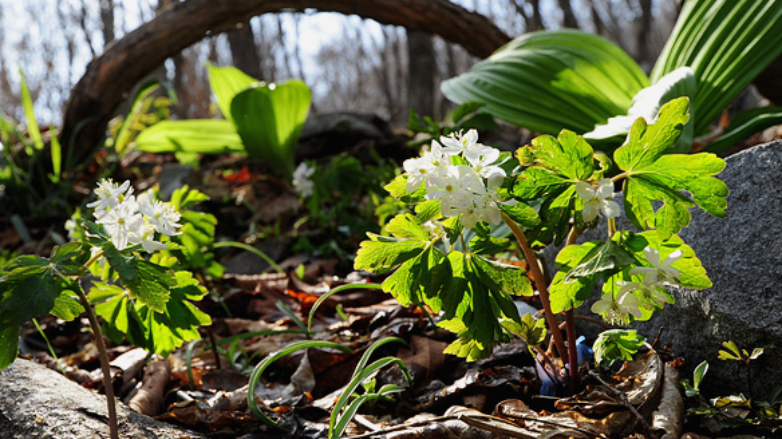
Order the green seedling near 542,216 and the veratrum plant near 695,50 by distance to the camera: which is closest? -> The green seedling
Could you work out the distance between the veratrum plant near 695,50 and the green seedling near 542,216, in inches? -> About 13.9 inches
